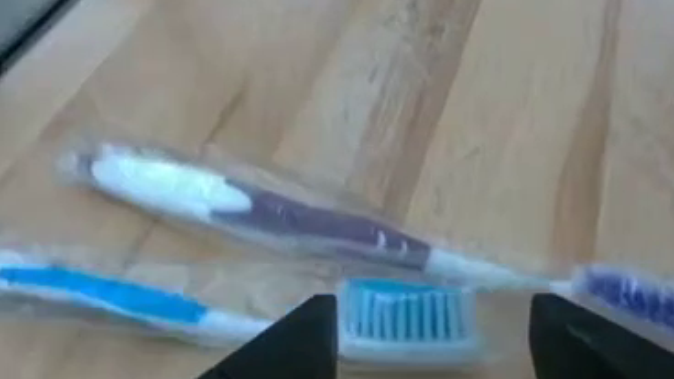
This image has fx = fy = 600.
Prompt: Would the horizontal pixel coordinate of the centre be larger than that of the blue toothbrush located at [108, 290]?
(A) yes
(B) no
Response: A

Prompt: Scanning the image like a line of Arabic text, which would you come to first, the purple toothbrush located at [339, 226] or the blue toothbrush located at [108, 290]?
(A) the purple toothbrush
(B) the blue toothbrush
Response: A

